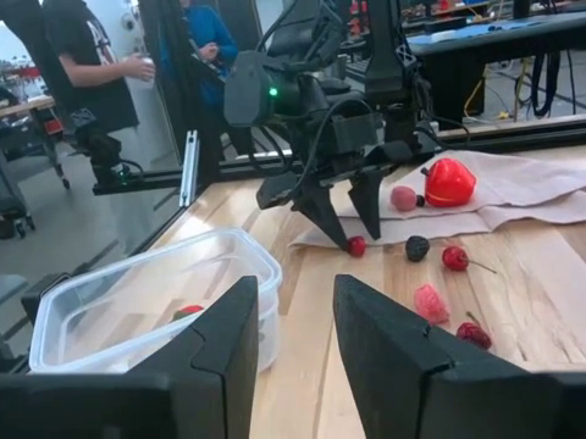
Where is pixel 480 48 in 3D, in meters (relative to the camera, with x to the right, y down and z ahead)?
(0.488, -0.450, 1.078)

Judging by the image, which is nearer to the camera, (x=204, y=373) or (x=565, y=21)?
(x=204, y=373)

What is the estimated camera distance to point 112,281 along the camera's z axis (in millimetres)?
326

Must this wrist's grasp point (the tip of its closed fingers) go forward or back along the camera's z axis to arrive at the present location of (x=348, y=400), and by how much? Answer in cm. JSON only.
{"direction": "forward", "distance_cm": 17.0}

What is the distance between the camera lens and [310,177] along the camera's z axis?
1.409 ft

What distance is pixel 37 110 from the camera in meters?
3.56

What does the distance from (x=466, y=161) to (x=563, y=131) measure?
0.646 ft

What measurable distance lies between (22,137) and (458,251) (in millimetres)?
4360

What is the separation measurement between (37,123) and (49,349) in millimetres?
4243

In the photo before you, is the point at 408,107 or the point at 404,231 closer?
the point at 404,231

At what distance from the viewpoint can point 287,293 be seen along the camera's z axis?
1.326ft

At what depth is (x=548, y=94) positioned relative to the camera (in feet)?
4.64

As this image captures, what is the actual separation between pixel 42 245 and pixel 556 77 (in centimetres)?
326.8

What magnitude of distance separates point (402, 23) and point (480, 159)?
0.24 meters

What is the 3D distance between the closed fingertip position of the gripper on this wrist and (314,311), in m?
0.27

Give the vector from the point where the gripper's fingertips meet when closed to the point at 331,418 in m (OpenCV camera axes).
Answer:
(0.025, 0.116, 0.158)

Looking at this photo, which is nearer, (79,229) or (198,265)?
(198,265)

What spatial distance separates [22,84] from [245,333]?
15.335 ft

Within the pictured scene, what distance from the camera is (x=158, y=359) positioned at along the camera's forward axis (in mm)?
60

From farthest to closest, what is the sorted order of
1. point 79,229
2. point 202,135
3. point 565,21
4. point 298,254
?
1. point 79,229
2. point 565,21
3. point 202,135
4. point 298,254

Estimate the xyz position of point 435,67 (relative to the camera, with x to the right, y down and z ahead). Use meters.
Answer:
(0.397, -0.428, 1.150)

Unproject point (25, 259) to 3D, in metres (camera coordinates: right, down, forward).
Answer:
(-1.966, 0.291, 2.715)

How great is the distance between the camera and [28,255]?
2.77m

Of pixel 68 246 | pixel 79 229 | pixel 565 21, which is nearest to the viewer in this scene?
pixel 565 21

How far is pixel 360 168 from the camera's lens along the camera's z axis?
1.503ft

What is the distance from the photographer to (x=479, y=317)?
13.29 inches

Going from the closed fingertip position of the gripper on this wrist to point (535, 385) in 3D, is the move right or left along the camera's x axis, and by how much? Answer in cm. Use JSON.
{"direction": "right", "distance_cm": 2.3}
